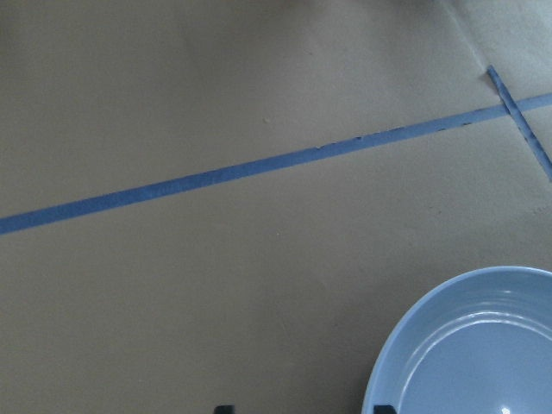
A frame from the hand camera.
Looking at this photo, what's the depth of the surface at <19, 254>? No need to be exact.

The surface at <19, 254> sits about 22 cm away.

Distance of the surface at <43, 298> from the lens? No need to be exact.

The depth is 22 cm.

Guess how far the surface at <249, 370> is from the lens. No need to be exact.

22 cm.

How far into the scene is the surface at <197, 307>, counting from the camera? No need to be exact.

About 23 cm.

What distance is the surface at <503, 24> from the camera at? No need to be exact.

That's 35 cm.

